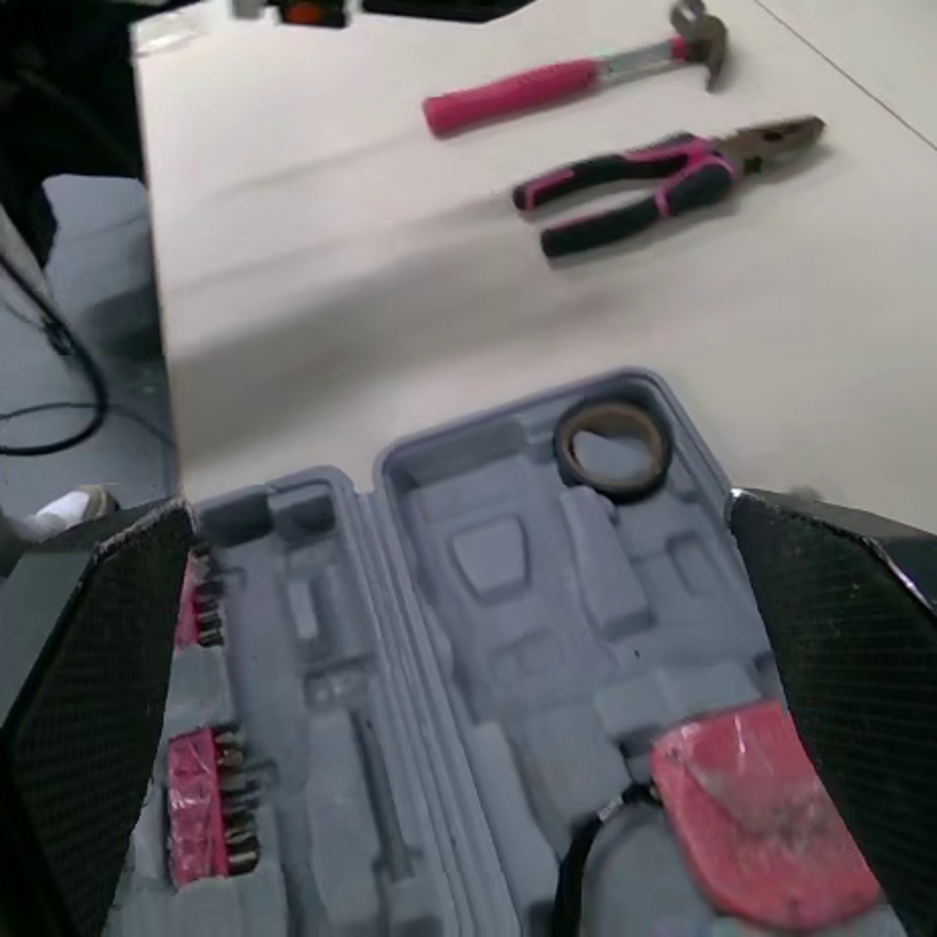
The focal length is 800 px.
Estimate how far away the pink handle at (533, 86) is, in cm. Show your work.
True span ~ 10.2 cm
Edge pixels: (426, 120), (599, 66)
Span in pixels = sqrt((599 - 426)**2 + (120 - 66)**2) = 181 px
Distance = focal length * true span / span in pixels = 800 * 10.2 / 181 = 45.1 cm
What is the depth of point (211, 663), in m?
0.280
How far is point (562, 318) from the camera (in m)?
0.361
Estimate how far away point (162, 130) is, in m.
0.520
